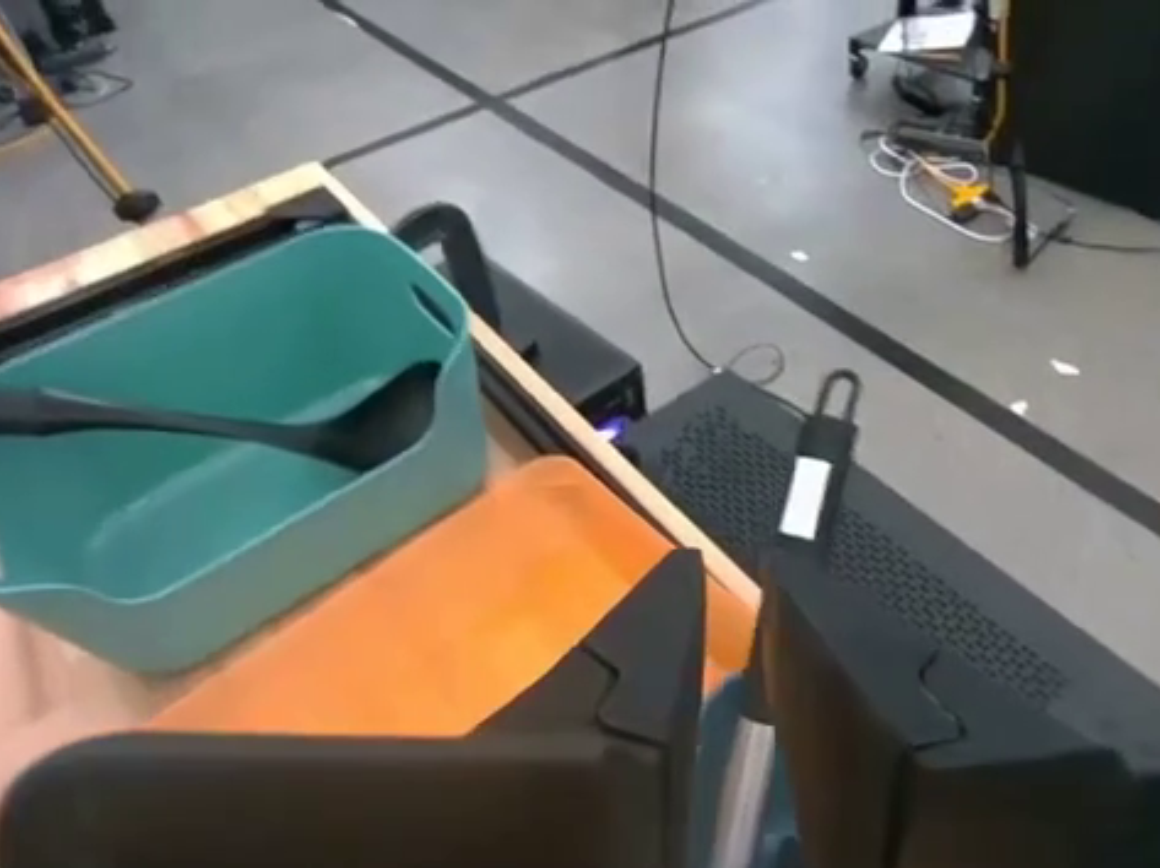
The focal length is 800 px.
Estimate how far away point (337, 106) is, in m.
3.037
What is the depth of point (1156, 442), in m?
1.588
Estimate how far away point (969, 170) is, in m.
2.285
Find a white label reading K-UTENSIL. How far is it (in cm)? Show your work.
Pixel: (810, 476)
Edges: (796, 535), (814, 459)
Size in pixels = √((814 − 796)² + (535 − 459)²) = 78 px
Real size ≈ 2.8 cm
Depth = focal length × real size / size in pixels = 800 × 2.8 / 78 = 28.7 cm
